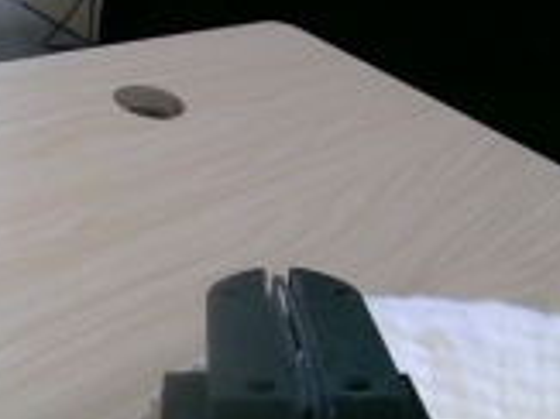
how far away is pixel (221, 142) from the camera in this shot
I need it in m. That's 0.494 meters.
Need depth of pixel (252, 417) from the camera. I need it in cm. Roughly 7.7 centimeters from the viewpoint.
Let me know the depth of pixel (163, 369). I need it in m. It's 0.310 meters away.
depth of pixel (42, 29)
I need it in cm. 213.4 centimeters or so.
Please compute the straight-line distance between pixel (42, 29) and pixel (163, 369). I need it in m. 2.016 meters or so.
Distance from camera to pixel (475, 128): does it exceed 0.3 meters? Yes.
